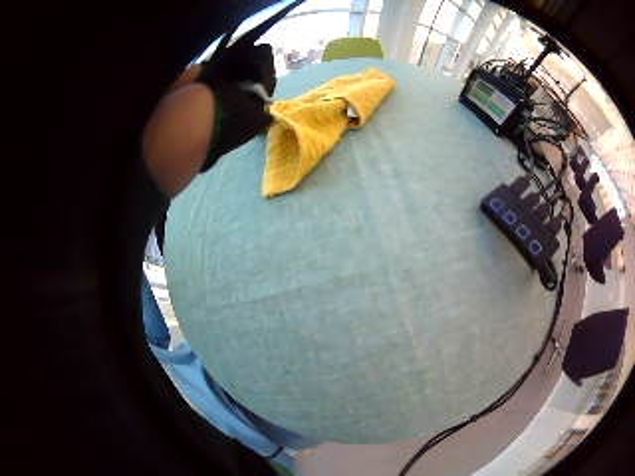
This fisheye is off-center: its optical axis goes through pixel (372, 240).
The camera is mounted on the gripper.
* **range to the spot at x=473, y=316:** 11.2 cm
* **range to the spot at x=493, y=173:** 15.9 cm
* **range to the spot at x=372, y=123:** 18.5 cm
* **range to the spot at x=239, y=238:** 13.0 cm
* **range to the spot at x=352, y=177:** 15.5 cm
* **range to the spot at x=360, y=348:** 10.7 cm
